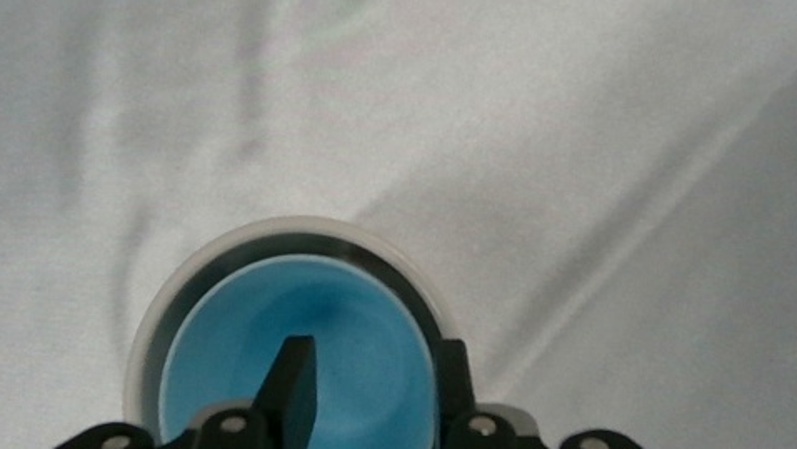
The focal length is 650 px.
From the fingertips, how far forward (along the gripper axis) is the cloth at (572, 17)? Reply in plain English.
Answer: 13.1 cm along the approach axis.
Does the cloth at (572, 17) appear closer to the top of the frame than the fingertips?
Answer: Yes.
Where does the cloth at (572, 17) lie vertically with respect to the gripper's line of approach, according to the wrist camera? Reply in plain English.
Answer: 10.9 cm up in the wrist view.
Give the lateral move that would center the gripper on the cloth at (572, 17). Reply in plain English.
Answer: Maybe 8.0 cm right.
